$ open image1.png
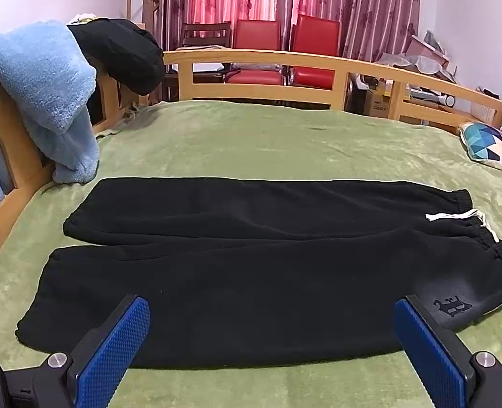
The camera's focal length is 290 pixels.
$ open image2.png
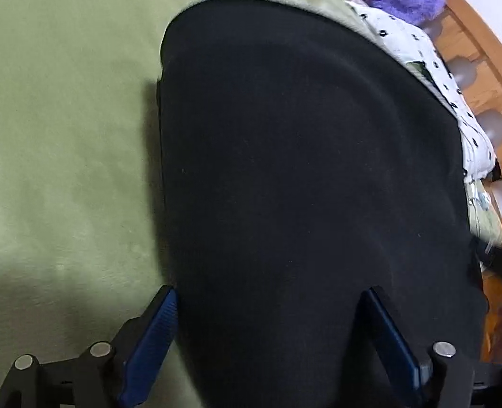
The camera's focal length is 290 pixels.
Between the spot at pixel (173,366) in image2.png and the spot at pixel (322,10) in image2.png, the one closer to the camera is the spot at pixel (173,366) in image2.png.
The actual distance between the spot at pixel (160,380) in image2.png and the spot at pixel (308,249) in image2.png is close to 86 millimeters.
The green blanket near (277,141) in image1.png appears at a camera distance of 913 millimeters.
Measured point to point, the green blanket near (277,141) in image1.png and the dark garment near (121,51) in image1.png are 582 millimeters apart.
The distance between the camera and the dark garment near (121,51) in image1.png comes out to 746 millimeters.
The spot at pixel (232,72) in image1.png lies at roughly 1880 millimeters from the camera.
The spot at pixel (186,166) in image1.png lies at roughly 753 millimeters from the camera.
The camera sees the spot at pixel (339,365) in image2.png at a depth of 95 millimeters.
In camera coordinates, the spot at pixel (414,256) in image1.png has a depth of 447 millimeters.
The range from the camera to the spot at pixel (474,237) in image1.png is 519 millimeters.
